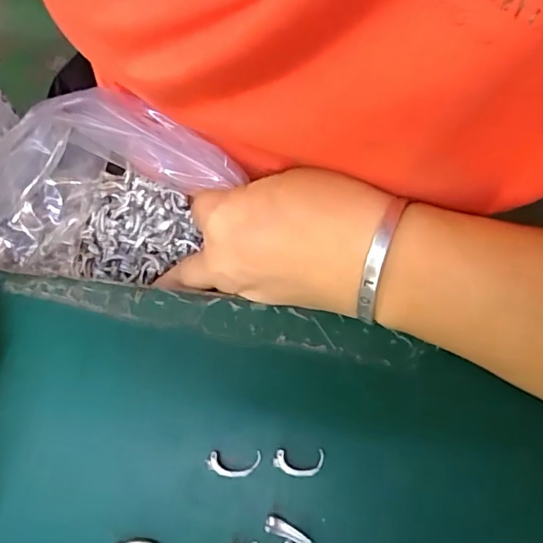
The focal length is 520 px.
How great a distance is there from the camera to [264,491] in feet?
0.726

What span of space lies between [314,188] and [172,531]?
0.158 m

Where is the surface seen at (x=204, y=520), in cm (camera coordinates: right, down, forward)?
(-2.8, 10.6, 22.0)

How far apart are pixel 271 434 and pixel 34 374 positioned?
0.116m

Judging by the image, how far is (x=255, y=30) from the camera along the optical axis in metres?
0.196

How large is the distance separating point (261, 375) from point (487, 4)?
16.9 centimetres

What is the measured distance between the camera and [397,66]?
17.5 centimetres

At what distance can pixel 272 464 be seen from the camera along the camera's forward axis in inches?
8.86

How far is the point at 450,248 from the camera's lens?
0.196 m

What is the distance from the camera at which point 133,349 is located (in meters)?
0.248

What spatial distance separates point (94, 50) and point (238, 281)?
0.125 metres

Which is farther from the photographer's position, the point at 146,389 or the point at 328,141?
the point at 146,389

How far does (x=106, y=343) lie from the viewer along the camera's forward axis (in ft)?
0.815

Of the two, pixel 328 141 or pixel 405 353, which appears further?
pixel 405 353

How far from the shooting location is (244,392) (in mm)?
238

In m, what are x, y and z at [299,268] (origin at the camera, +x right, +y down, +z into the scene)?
(0.012, -0.001, 0.223)

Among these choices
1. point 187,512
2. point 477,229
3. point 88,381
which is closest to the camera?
point 477,229

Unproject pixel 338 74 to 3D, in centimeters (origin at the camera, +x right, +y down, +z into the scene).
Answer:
(2.5, -7.3, 19.1)

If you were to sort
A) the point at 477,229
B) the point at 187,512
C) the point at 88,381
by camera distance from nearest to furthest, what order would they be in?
the point at 477,229
the point at 187,512
the point at 88,381

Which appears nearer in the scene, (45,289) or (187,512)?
(187,512)

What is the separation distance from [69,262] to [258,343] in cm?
17.2

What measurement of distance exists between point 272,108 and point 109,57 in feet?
0.262

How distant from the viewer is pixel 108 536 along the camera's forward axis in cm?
22.0
